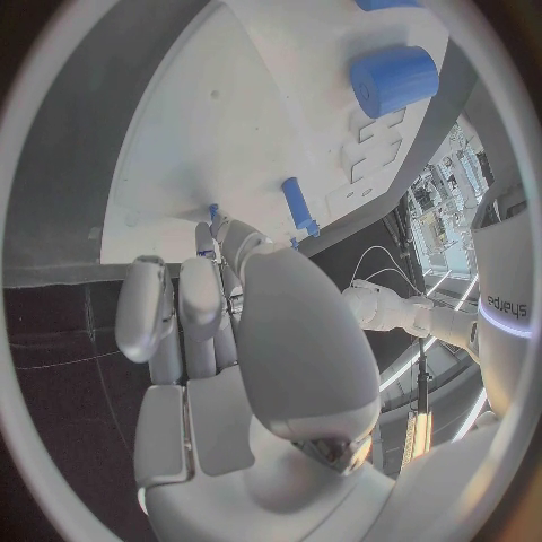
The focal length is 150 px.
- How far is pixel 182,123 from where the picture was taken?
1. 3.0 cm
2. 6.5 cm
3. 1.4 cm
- 2
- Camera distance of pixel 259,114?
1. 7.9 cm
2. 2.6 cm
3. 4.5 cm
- 1
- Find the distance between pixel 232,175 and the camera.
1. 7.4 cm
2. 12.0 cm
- 2
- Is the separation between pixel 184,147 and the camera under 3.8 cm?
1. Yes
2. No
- 2
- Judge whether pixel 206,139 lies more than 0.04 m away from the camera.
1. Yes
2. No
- 1
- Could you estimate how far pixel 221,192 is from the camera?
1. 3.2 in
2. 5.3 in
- 2
